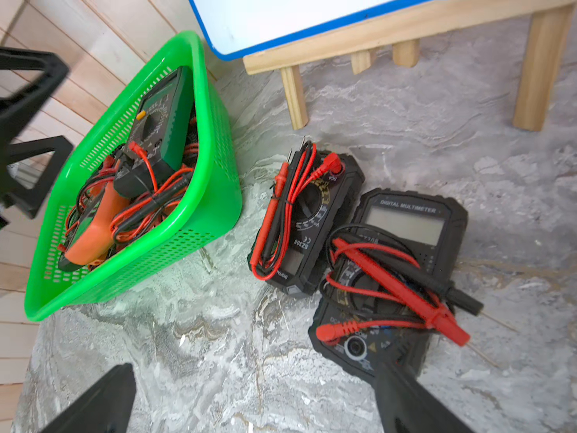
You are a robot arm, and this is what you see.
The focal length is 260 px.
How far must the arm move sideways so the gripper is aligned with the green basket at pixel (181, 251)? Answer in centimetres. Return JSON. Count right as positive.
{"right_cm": -9.3}

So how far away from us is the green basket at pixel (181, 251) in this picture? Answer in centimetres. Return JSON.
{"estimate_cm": 31.3}

